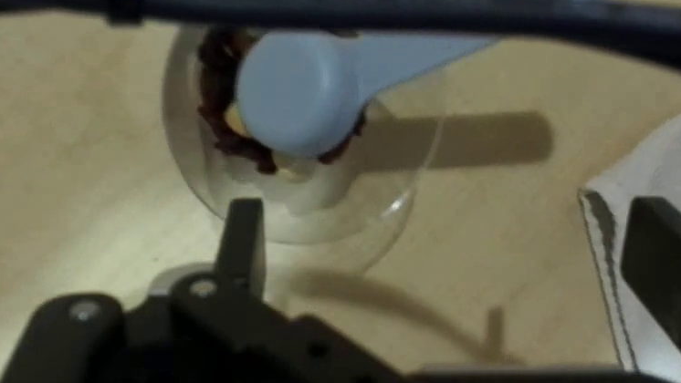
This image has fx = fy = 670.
nearer of the grey measuring spoon @ (297, 93) and point (619, 121): the grey measuring spoon @ (297, 93)
point (455, 136) distance from viewpoint: 302 millimetres
closest between point (334, 127) and point (302, 263): point (334, 127)
range to point (63, 78): 245 millimetres
depth at point (8, 313): 261 millimetres
range to point (180, 56): 255 millimetres
